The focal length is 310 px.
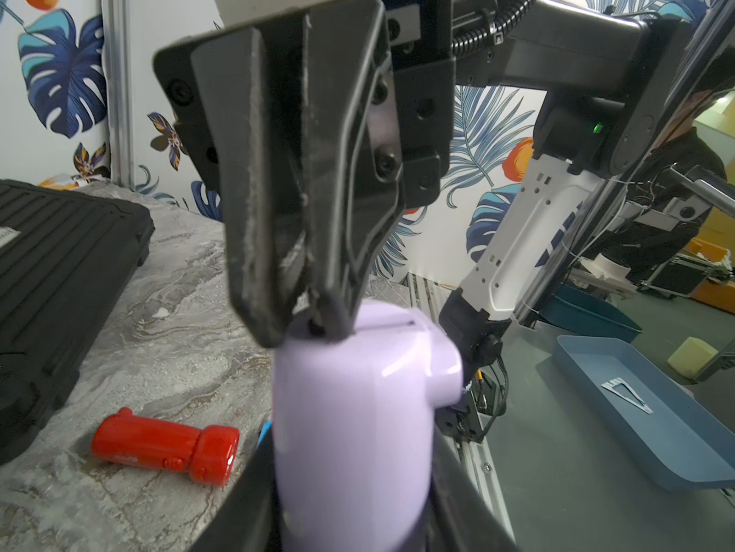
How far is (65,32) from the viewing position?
0.505 m

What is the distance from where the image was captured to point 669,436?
22.40 inches

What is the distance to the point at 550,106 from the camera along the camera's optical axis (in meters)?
0.315

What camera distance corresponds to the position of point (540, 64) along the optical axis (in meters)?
0.236

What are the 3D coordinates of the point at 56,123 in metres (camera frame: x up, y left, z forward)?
(0.270, 0.592, 0.548)

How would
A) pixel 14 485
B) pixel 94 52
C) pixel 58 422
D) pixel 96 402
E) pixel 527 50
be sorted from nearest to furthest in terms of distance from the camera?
pixel 527 50, pixel 14 485, pixel 58 422, pixel 96 402, pixel 94 52

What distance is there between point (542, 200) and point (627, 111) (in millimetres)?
103

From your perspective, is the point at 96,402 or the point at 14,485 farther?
the point at 96,402

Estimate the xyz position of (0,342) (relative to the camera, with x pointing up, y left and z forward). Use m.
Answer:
(-0.052, 0.310, 0.250)

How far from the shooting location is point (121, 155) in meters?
0.693

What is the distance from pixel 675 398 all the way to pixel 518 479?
17.33 inches

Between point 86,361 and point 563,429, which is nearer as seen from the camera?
point 86,361

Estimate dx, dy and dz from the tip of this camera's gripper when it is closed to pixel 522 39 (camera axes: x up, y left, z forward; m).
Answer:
(0.202, -0.113, 0.117)

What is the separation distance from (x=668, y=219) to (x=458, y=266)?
1.509 feet

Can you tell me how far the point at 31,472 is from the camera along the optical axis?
258 millimetres

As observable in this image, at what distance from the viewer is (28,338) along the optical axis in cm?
26.1

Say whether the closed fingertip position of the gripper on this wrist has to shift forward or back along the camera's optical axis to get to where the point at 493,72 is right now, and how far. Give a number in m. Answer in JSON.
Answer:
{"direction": "forward", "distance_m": 0.119}

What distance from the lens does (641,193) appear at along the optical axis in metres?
0.664

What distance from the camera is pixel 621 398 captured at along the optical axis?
61.7 centimetres

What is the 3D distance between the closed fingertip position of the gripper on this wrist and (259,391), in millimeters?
336

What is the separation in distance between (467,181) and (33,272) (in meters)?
0.697

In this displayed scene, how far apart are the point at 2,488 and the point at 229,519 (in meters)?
0.340

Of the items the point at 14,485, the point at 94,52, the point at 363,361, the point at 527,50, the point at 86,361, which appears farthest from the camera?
the point at 94,52

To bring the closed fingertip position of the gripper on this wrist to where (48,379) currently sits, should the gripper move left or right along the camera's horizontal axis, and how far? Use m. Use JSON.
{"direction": "left", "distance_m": 0.280}

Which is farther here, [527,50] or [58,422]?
[58,422]

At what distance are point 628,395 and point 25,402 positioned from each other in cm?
88.0

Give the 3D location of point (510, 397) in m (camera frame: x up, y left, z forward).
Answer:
(-0.191, -0.241, 0.544)
